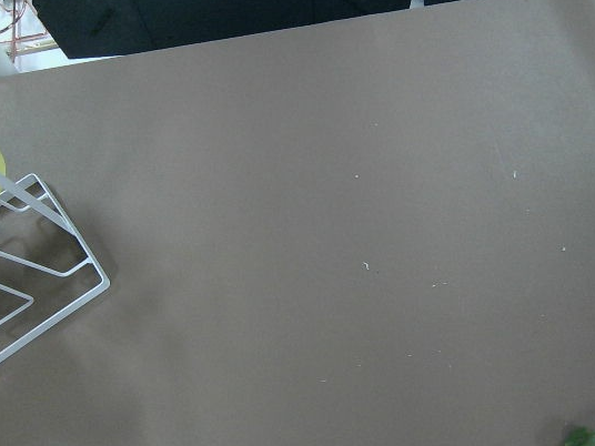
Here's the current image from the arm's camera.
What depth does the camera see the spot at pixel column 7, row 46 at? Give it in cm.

66.0 cm

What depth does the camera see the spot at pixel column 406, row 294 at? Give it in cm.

44.1 cm

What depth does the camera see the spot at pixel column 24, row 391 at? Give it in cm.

43.0 cm

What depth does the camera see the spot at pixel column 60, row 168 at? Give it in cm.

49.9 cm

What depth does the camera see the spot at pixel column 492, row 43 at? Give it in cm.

52.4 cm

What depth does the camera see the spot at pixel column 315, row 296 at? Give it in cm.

44.4 cm

